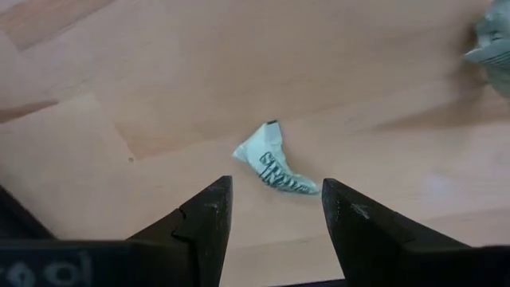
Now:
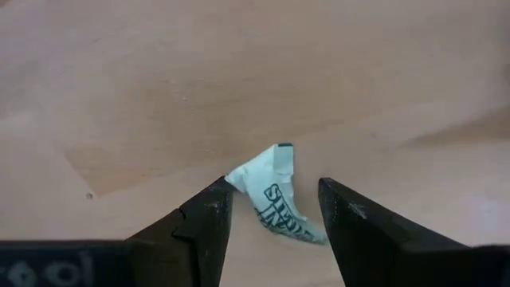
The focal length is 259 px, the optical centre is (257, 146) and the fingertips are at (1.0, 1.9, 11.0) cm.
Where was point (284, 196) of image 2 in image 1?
[278, 160]
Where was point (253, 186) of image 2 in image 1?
[252, 156]
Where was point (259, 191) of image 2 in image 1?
[257, 159]
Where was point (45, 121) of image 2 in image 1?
[103, 102]
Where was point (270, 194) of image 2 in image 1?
[265, 160]
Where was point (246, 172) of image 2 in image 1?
[245, 147]
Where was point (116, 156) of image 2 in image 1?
[154, 129]
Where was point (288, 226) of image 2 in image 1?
[284, 182]
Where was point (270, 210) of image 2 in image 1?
[267, 172]
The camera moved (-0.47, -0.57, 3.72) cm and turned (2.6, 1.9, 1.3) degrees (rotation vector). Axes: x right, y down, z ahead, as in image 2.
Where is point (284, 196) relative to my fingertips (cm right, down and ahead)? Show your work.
Same point in image 1: (278, 160)
Lens distortion: small
Without the rotation = (278, 160) rotated by (-2.6, -1.9, -1.3) degrees = (270, 171)
Disparity in y = 171 − 196 = -25 px
Pixels from centre = 171 − 146 = 25 px
Depth = (focal length × move down − pixels from centre × move ahead) / disparity = (259 × (-0.57) − 25 × 3.72) / (-25) = (-147.63 − 93) / (-25) = -240.63 / (-25) = 9.6 cm
Right of the camera = (x − centre x) × depth / focal length = (284 − 257) × 9.6 / 259 = 1.0 cm
Down from the camera = (y − centre y) × depth / focal length = (196 − 146) × 9.6 / 259 = 1.9 cm
From the fingertips = (right, down, depth) − fingertips = (1.0, 1.9, 9.6) − (1.0, 1.9, 11.0) = (0.0, 0.0, -1.4) cm
Between the fingers? yes
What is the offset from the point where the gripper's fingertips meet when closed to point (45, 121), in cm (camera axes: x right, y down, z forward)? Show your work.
Same point in image 1: (103, 102)
Lens distortion: small
Without the rotation = (103, 102) rotated by (-2.6, -1.9, -1.3) degrees = (91, 117)
Disparity in x = 91 − 45 = 46 px
Pixels from centre = 91 − 257 = -166 px
Depth = (focal length × move right − pixels from centre × move ahead) / disparity = (259 × (-0.47) − (-166) × 3.72) / 46 = (-121.73 − (-617.52)) / 46 = 495.79 / 46 = 10.8 cm
Right of the camera ≈ -9.0 cm
Down from the camera ≈ -1.0 cm
From the fingertips = (right, down, depth) − fingertips = (-9.0, -1.0, 10.8) − (1.0, 1.9, 11.0) = (-10.0, -2.9, -0.2) cm
Between the fingers? no
